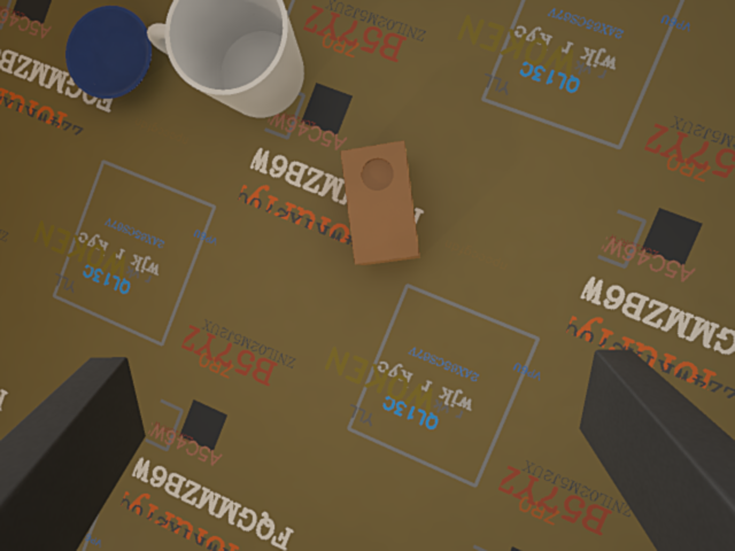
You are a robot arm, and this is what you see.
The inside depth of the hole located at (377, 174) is 4 millimetres.
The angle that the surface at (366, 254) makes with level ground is 0°.
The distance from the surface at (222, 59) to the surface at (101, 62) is 113 millimetres.
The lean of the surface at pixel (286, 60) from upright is 5°.
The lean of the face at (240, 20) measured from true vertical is 6°.
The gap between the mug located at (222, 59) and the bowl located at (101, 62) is 23 millimetres.
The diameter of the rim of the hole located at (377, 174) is 23 millimetres.
